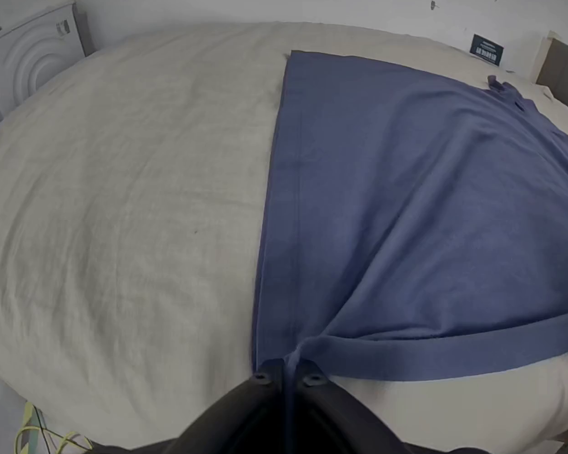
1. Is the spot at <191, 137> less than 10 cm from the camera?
no
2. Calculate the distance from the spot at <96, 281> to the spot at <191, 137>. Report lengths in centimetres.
15.3 cm
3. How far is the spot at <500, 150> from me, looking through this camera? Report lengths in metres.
0.237 m
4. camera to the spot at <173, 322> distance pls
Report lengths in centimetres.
12.6 cm
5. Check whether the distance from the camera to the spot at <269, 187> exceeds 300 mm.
no
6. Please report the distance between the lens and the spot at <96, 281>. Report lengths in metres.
0.137 m
